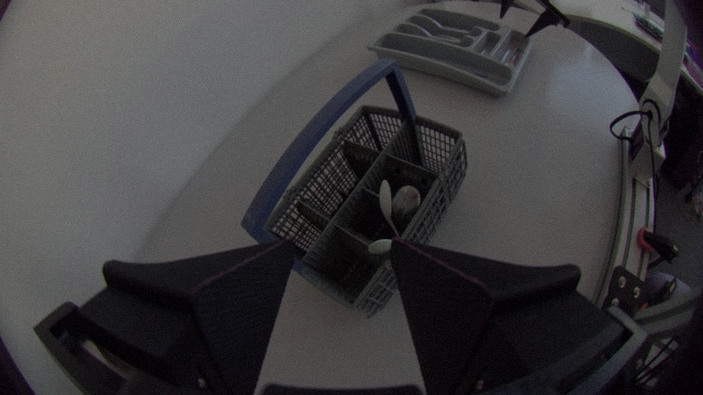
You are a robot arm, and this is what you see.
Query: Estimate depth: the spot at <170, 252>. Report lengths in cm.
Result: 50.8cm
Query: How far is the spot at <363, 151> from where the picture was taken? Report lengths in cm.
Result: 32.0cm
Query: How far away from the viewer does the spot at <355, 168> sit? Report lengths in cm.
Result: 35.9cm
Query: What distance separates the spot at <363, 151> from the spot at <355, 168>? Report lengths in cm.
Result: 4.5cm
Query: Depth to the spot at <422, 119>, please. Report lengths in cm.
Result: 28.5cm
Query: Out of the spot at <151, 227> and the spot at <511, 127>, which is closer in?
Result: the spot at <511, 127>
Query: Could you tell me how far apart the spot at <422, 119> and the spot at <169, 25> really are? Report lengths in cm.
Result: 63.1cm
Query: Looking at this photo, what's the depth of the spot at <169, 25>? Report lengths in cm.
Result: 42.5cm
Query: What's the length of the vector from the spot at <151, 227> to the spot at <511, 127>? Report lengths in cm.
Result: 94.2cm
